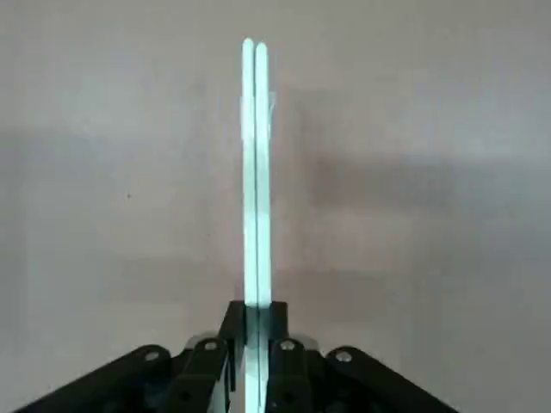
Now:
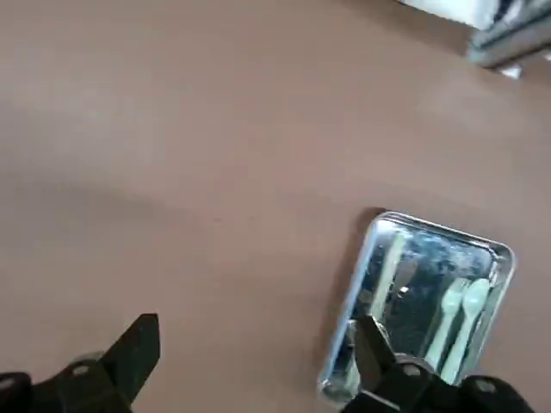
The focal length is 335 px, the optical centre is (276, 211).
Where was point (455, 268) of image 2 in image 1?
out of view
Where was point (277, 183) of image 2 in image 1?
out of view
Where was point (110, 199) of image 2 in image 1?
[299, 184]
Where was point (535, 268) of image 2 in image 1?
out of view
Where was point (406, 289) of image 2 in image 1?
out of view
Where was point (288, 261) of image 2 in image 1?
out of view
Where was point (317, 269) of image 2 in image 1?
out of view
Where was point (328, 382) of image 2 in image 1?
out of view
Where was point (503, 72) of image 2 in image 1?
out of view
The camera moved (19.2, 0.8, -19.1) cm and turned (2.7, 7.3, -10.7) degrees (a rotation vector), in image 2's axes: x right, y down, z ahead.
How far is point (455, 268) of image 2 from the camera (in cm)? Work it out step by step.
In image 1: out of view, so can't triangulate
Estimated depth ≈ 45.0 cm
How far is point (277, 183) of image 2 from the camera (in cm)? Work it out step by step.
In image 1: out of view, so can't triangulate
Estimated depth ≈ 42.0 cm
